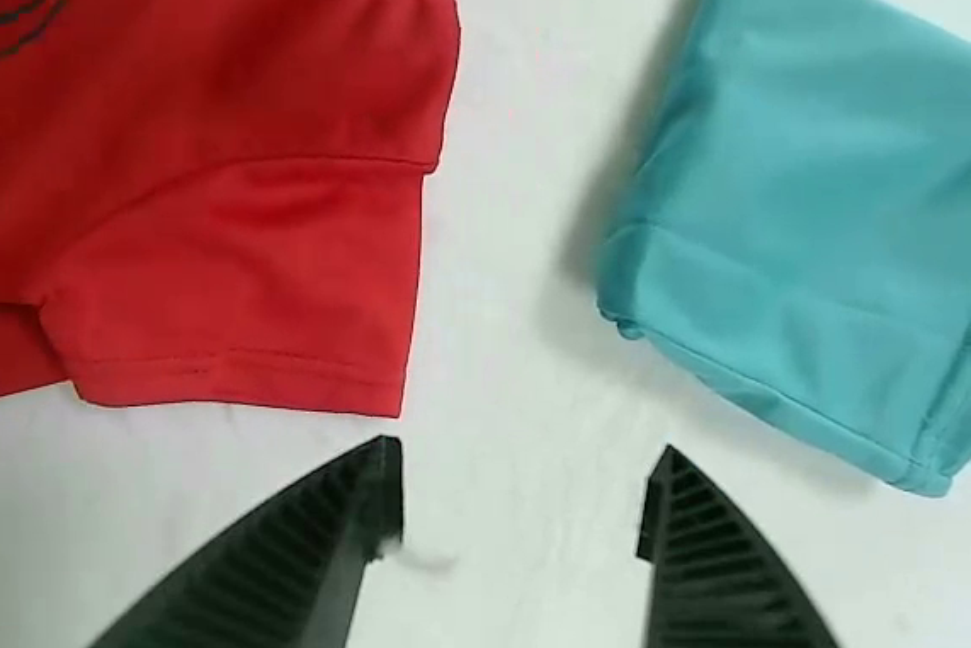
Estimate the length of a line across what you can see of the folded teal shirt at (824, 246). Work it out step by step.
Physical size: about 13.8 cm
Opposite edges: (750, 413), (926, 22)
Size in pixels = sqrt((926 - 750)^2 + (413 - 22)^2) = 429 px
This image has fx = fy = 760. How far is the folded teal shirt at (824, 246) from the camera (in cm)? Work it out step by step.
Distance = focal length * physical size / size in pixels = 760 * 13.8 / 429 = 24.4 cm
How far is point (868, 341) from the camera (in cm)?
25.3
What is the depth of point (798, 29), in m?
0.24
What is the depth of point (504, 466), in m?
0.27
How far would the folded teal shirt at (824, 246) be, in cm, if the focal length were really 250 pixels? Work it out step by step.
Distance = focal length * physical size / size in pixels = 250 * 13.8 / 429 = 8.0 cm
